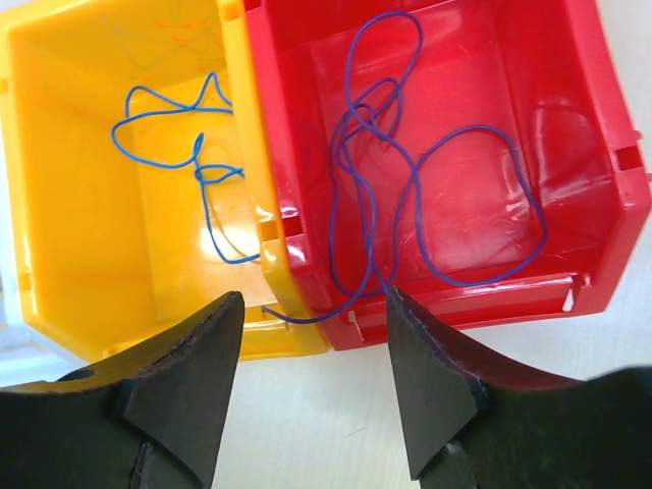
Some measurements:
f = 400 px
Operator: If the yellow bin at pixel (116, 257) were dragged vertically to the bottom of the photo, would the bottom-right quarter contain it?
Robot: no
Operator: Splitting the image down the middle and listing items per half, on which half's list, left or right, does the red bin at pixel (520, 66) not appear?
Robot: left
